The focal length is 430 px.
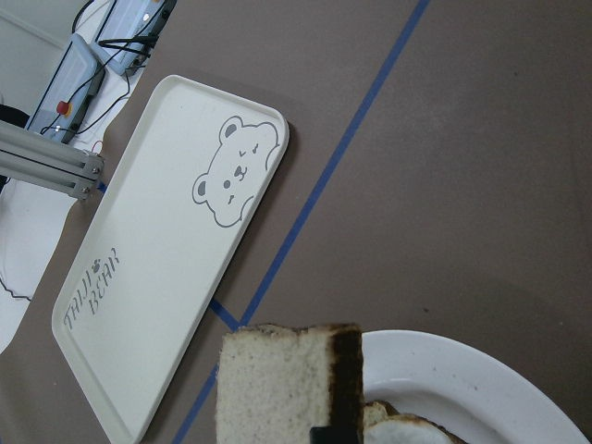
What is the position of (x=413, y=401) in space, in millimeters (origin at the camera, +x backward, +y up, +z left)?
(-224, -95, -61)

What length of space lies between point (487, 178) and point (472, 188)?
0.036 ft

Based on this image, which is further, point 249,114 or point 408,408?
point 249,114

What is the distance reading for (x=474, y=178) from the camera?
276 mm

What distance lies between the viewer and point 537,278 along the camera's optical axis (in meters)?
0.239

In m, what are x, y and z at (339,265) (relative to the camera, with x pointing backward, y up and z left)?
(-0.318, -0.033, -0.033)

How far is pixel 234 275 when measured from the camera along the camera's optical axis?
38.3cm

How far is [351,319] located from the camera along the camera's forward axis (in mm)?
301

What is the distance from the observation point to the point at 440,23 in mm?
325

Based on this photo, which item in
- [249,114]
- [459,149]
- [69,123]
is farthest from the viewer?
[69,123]

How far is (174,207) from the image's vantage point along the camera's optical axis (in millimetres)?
461

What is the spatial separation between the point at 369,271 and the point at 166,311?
0.220m

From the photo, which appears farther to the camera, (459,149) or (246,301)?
(246,301)

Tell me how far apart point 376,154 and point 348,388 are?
243mm

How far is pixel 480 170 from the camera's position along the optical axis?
0.275 meters

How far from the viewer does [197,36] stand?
536mm

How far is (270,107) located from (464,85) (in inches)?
6.83

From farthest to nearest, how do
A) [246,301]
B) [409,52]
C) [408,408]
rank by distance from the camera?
[246,301]
[409,52]
[408,408]

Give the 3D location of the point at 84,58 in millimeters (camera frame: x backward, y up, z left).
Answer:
(-925, 352, 460)

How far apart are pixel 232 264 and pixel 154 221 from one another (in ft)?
0.464

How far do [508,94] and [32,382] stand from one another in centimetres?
61.3

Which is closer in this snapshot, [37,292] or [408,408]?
[408,408]

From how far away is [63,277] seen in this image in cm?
57.3
